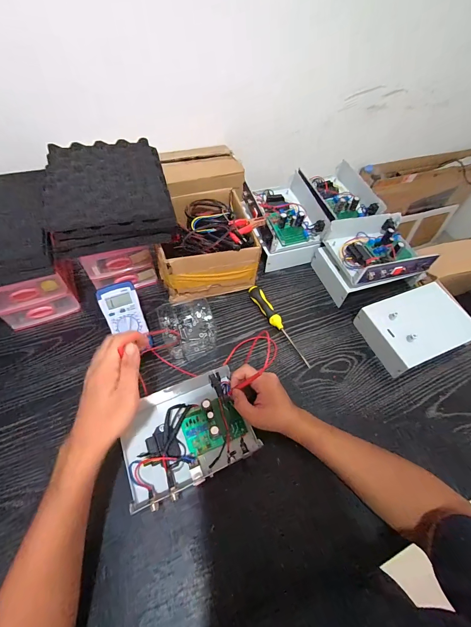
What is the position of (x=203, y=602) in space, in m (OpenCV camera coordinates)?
(-0.042, 0.385, 0.388)

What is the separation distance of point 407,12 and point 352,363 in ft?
5.52

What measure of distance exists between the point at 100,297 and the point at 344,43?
6.500 ft

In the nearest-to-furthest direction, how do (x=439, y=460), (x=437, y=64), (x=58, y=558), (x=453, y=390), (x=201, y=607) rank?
(x=58, y=558)
(x=201, y=607)
(x=439, y=460)
(x=453, y=390)
(x=437, y=64)

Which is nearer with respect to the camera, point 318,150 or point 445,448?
point 445,448

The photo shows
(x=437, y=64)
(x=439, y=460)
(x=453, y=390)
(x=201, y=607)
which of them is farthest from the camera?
(x=437, y=64)

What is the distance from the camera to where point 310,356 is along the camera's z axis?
0.58 m

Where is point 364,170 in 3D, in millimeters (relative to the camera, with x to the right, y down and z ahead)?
(649, -725, 1397)

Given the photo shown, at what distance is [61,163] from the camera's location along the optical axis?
535mm

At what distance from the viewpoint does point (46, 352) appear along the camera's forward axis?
1.906 ft

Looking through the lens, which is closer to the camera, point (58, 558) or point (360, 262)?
point (58, 558)

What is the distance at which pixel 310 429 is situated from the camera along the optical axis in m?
0.46

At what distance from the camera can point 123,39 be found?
3.421ft

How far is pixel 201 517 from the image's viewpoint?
0.44 m

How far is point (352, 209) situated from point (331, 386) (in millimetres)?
459

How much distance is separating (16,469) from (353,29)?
7.284 feet

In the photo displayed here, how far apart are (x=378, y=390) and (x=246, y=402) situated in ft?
0.91

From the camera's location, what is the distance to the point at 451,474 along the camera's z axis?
49.6 cm

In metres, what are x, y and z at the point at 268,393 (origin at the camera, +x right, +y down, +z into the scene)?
(0.055, 0.129, 0.462)

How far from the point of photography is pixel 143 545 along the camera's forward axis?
16.51 inches

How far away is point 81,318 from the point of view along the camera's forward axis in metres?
0.62

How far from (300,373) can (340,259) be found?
268mm
